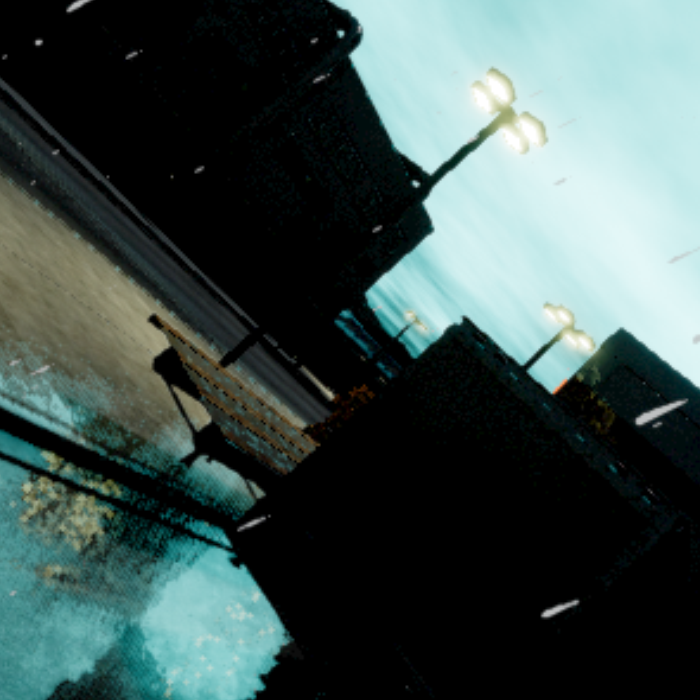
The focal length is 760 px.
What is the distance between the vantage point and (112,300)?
54.9ft

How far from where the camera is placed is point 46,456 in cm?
829

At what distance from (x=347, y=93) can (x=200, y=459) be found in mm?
38705

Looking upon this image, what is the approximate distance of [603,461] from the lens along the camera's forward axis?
5.73m

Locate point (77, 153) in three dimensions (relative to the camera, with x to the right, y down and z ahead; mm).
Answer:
(-12809, -9397, 38373)

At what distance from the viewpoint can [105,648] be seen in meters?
6.44

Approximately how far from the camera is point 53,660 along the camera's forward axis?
576 centimetres

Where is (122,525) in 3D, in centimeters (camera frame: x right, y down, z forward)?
(-245, 194, 867)

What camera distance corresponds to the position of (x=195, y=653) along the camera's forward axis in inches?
302

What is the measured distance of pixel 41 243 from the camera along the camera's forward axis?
1525cm

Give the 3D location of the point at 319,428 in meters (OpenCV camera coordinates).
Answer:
(-0.71, 2.03, 19.79)

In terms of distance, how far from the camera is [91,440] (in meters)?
9.03

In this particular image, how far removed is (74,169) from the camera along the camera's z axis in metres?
34.4

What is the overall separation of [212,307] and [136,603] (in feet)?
104

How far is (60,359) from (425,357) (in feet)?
19.1
